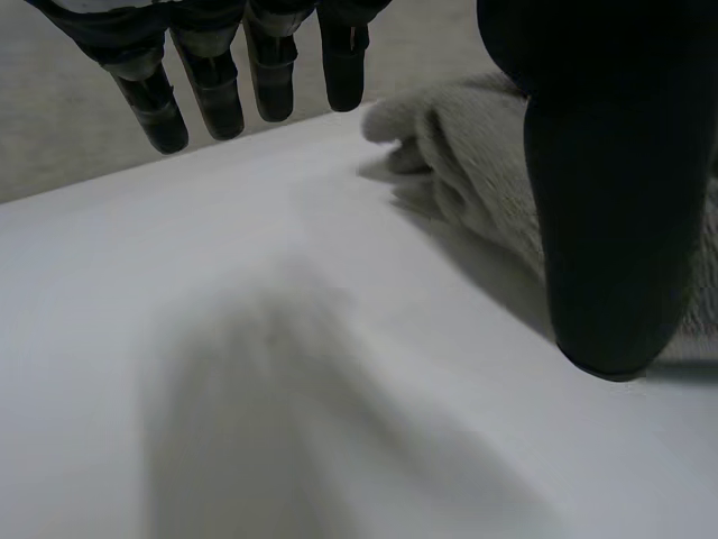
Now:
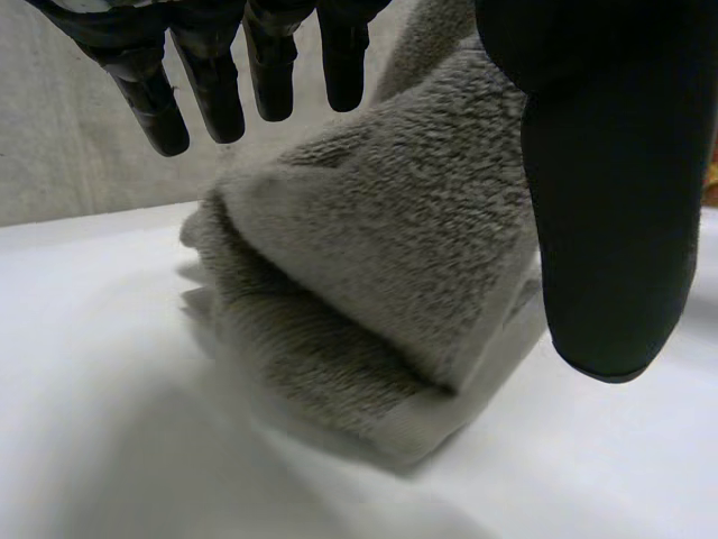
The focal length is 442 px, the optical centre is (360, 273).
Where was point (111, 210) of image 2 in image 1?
[263, 129]
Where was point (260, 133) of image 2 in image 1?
[386, 36]
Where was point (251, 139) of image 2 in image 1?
[378, 44]
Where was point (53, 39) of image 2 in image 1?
out of view
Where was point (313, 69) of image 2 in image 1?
out of view
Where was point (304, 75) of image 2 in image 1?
out of view
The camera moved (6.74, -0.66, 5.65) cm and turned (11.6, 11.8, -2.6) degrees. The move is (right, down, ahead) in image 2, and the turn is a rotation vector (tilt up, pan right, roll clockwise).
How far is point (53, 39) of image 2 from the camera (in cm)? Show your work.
Same point in image 1: out of view, so can't triangulate
Depth: about 53.4 cm
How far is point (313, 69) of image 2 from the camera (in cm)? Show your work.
Same point in image 1: out of view, so can't triangulate
Depth: about 75.8 cm
